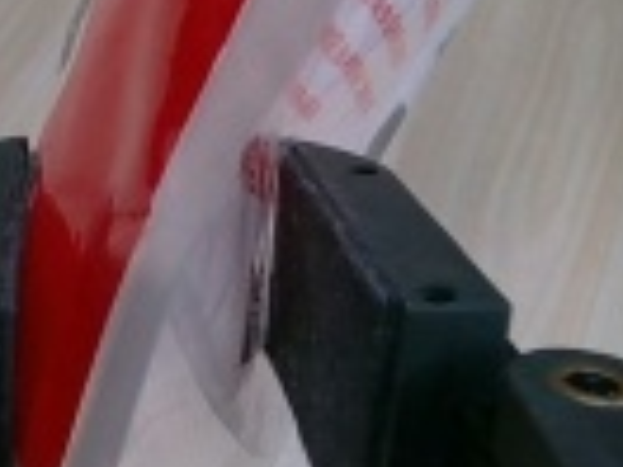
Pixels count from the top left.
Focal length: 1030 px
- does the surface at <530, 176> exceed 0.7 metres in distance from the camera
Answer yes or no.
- No.
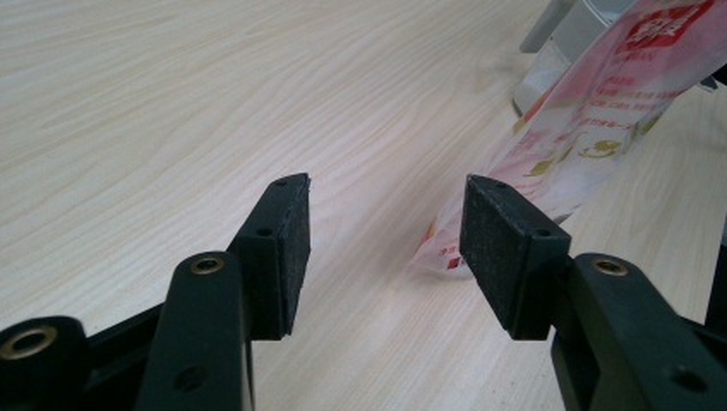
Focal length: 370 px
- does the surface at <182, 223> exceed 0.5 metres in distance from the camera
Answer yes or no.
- No.
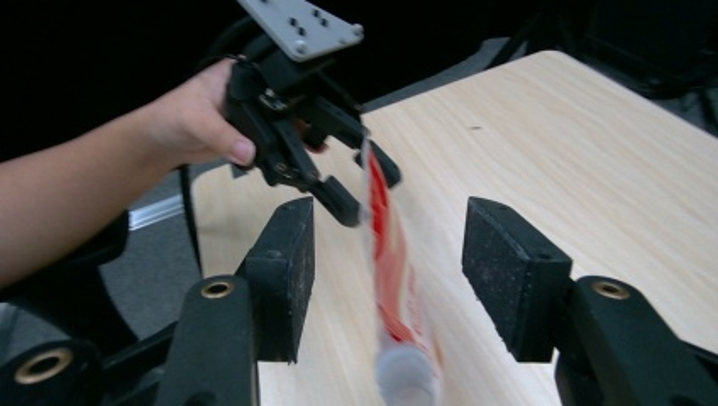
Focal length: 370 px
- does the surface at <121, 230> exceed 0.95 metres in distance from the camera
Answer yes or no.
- No.
